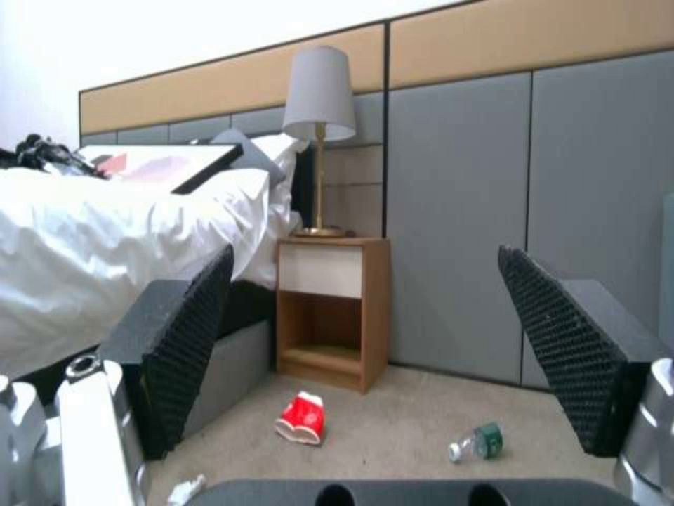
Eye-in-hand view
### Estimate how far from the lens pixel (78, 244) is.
Around 26.6 in

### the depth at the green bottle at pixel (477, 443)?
Around 33.5 in

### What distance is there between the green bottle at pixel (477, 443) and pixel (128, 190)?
Around 38.6 in

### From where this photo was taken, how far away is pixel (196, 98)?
Around 71.1 in

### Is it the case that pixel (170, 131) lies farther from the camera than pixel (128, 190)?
Yes

